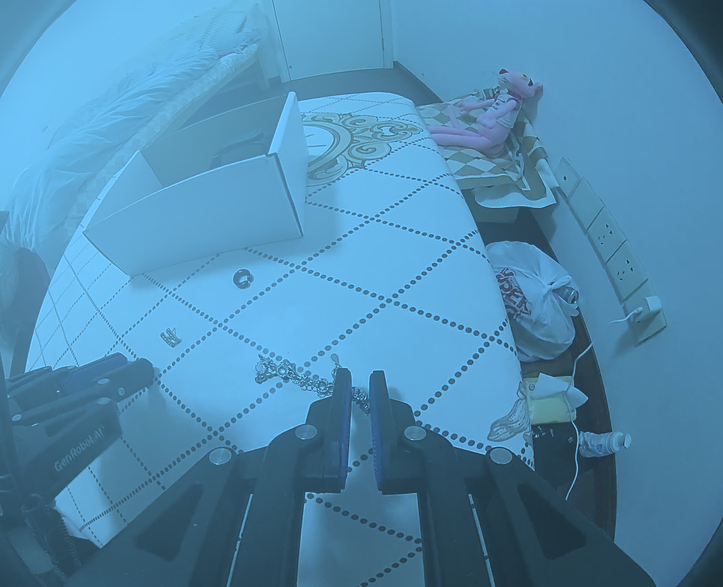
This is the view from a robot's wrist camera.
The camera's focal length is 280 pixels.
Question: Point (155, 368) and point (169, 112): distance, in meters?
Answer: 0.948 m

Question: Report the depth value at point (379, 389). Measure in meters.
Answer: 0.101 m

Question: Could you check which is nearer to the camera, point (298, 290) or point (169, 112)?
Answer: Point (298, 290)

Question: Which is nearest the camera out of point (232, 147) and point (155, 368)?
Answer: Point (155, 368)

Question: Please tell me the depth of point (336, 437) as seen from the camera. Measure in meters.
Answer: 0.073 m

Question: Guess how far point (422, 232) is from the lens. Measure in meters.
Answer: 0.179 m

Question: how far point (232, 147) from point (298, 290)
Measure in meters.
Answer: 0.131 m

